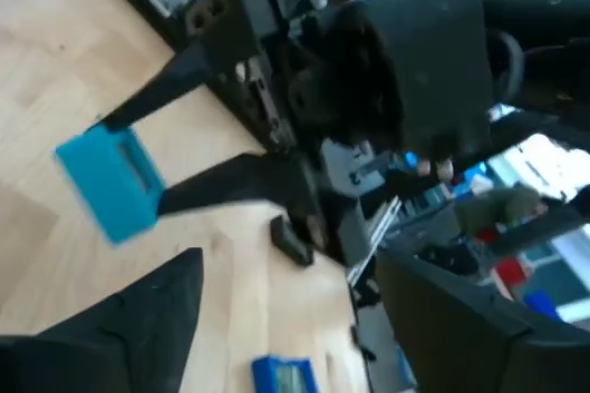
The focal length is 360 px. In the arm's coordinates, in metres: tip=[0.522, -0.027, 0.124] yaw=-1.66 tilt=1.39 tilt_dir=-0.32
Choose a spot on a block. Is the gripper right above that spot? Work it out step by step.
Block: pixel (109, 183)
Going straight down, the gripper lands at: (61, 383)
Offset right in the image ≈ -0.044 m (measured parallel to the ground, though from here the point appears right of the landing spot)
Offset up in the image ≈ 0.034 m
Image right, in the arm's axes = (cos(yaw), sin(yaw)) = (cos(-1.66), sin(-1.66)) = (-0.089, -0.996)
Image up, in the arm's axes = (-sin(yaw), cos(yaw)) = (0.996, -0.089)
Move = offset right × image right + offset up × image up = -0.044 × (-0.089, -0.996) + 0.034 × (0.996, -0.089) = (0.038, 0.041) m
Target = tip + move = (0.522, -0.027) + (0.038, 0.041) = (0.560, 0.014) m
Distance to move = √(0.038² + 0.041²) = 0.056 m
Lined up (within 0.02 m)? 0.056 ≥ 0.02, so no
